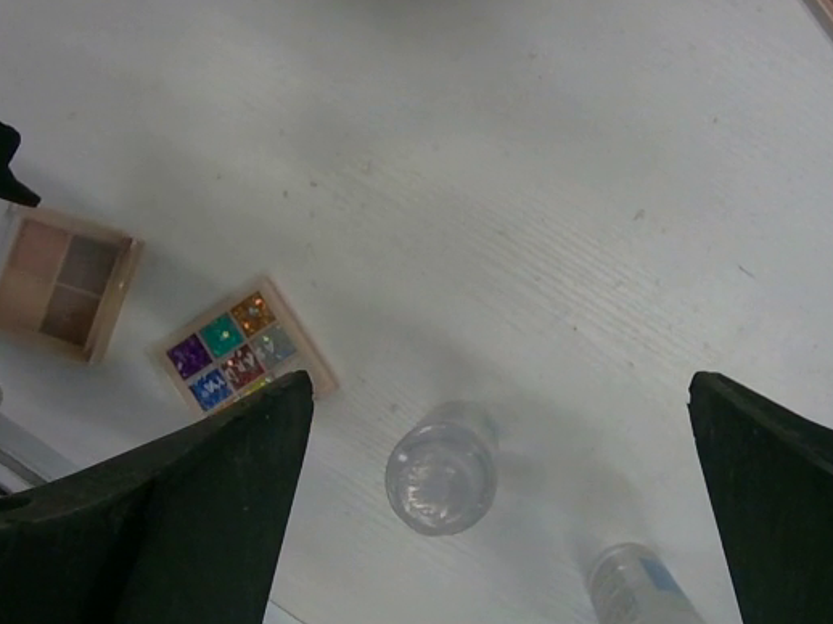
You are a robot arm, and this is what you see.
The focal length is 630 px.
[request] Along the gripper's pointing direction, how far is the fingertip plane from the tan palette at (69, 269)? Reply in plain English.
[reply] 14.1 cm from the fingertips.
[request] Along the gripper's pointing direction, how far is the fingertip plane from the multicoloured palette at (248, 341)? Reply in plain English.
[reply] 11.2 cm from the fingertips.
[request] For alignment with the multicoloured palette at (248, 341), would you move the gripper left or right? Reply in plain English.
[reply] Looks like left.
[request] In which lateral direction, left or right, does the tan palette at (69, 269) sit relative to the gripper? Reply in plain English.
[reply] I'd say left.
